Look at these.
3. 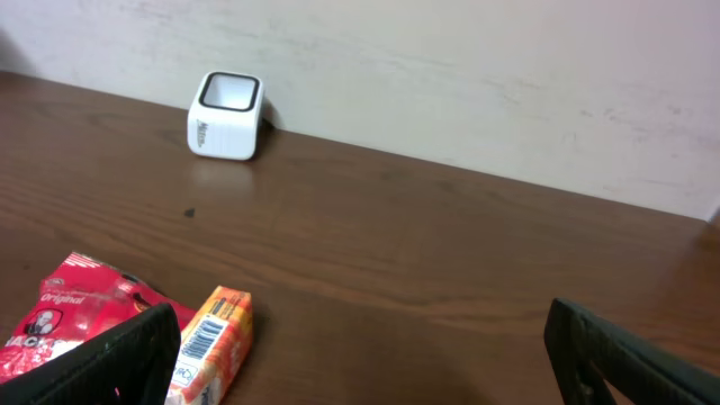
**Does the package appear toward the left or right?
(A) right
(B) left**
B

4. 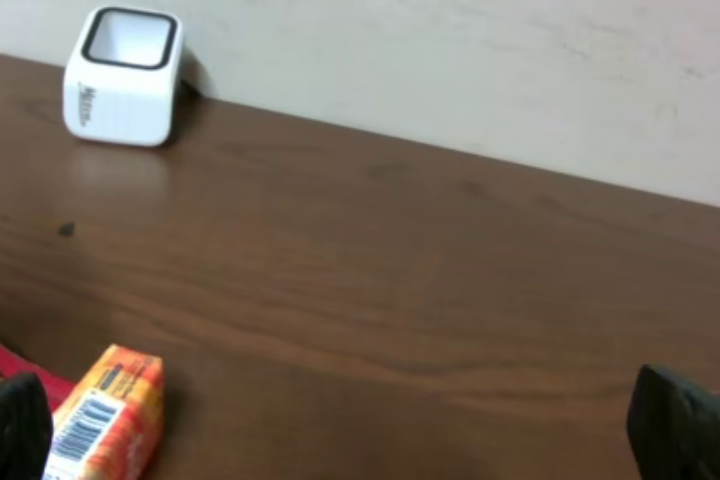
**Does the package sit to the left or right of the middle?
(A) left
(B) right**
A

